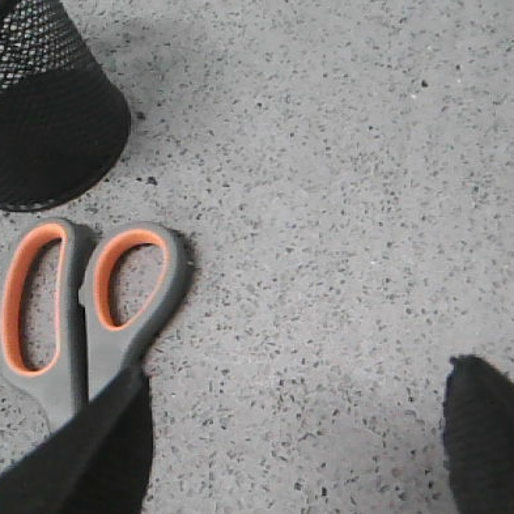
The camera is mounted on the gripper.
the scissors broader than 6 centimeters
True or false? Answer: true
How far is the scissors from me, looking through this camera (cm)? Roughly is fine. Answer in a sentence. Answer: The camera is 24 centimeters from the scissors.
